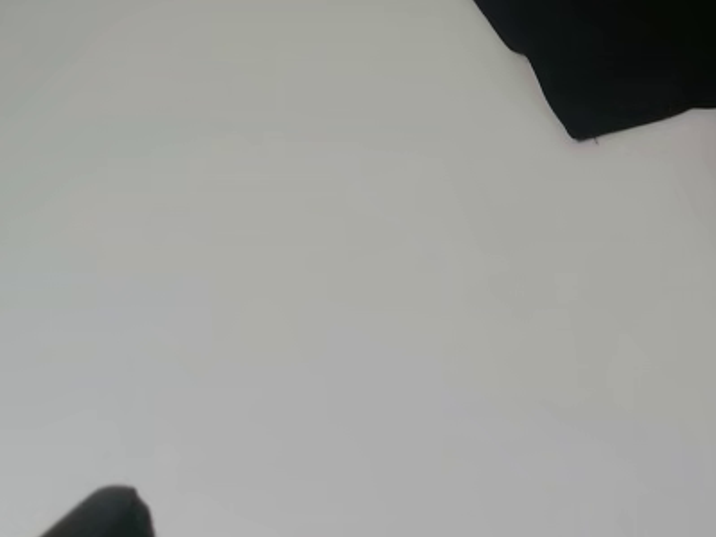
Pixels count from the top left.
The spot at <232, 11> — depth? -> approx. 21.8 in
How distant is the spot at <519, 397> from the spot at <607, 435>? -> approx. 1.4 in
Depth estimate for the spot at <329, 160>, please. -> approx. 19.0 in
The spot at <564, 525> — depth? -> approx. 14.3 in
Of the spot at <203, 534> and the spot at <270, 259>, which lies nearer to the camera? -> the spot at <203, 534>
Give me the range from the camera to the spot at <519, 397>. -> approx. 15.6 in
